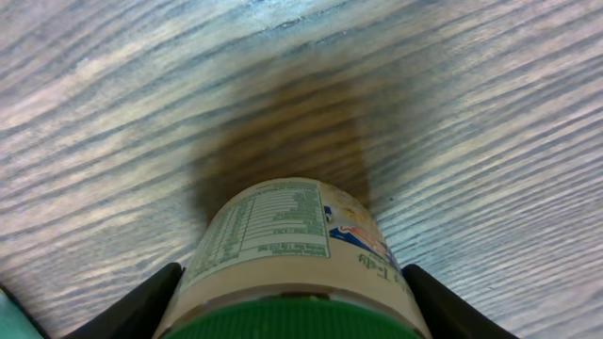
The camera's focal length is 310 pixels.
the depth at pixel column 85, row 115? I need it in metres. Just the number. 0.106
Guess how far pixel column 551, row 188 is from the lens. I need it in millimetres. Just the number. 113
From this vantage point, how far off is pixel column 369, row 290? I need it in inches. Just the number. 2.5
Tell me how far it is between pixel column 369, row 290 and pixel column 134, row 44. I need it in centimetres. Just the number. 10.1
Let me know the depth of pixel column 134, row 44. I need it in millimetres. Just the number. 98
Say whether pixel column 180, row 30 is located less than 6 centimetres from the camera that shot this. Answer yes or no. No
